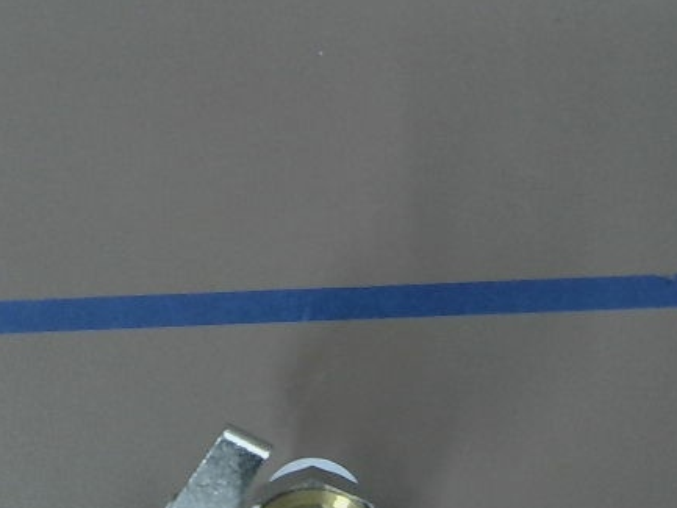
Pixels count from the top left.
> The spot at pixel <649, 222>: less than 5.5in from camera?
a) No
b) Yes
a
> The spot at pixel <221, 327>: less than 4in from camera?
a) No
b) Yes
a
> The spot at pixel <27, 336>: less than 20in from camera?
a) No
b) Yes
b
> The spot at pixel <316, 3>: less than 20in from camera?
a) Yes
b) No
a
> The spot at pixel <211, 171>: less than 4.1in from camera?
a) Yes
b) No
b
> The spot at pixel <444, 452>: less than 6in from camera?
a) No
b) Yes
a
